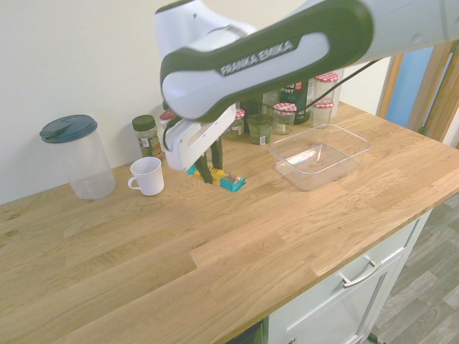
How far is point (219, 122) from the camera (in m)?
0.57
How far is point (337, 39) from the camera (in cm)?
24.9
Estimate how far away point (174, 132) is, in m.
0.48
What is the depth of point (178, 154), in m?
0.49
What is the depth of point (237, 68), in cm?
30.1
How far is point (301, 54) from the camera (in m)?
0.27
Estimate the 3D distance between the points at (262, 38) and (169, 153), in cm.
27.9
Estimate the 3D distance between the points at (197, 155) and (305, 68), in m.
0.30
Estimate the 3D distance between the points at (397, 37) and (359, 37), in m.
0.04
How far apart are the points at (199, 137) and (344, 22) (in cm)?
32.9
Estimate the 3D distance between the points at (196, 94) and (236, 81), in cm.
5.4
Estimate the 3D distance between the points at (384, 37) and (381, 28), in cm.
1.0
